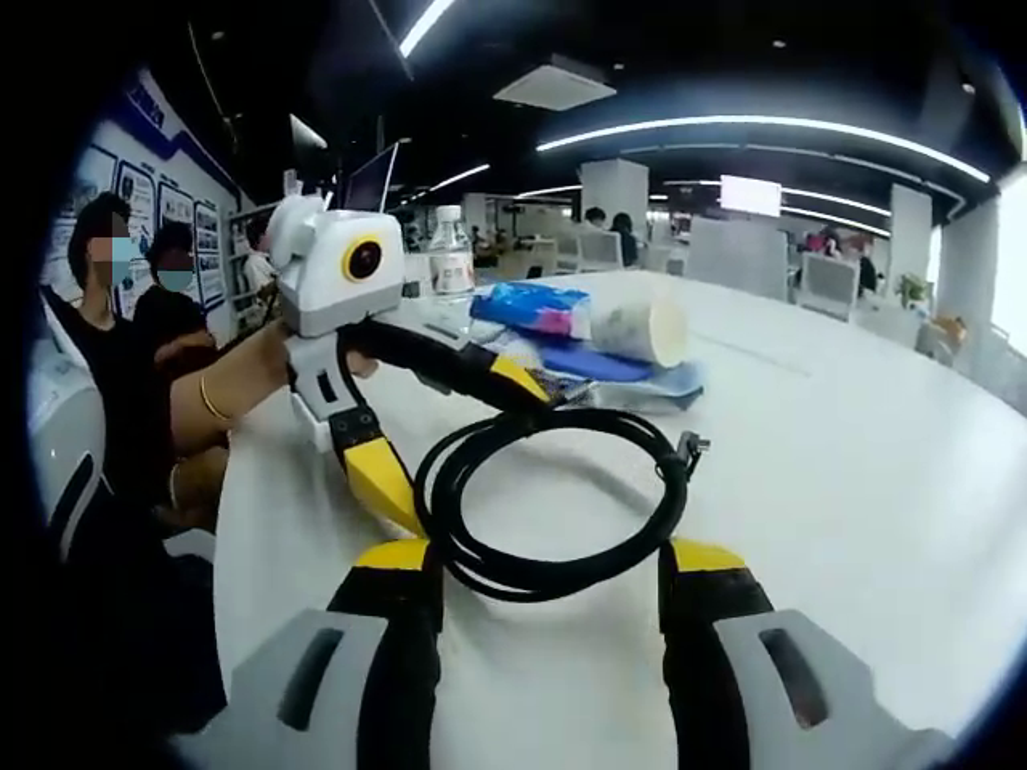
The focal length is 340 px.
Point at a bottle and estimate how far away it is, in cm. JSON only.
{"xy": [451, 255], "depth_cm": 40.3}
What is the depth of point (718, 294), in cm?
81.5
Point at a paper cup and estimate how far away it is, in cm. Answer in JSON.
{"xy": [644, 329], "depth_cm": 29.3}
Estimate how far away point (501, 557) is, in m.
0.12
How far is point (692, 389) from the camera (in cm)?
24.5
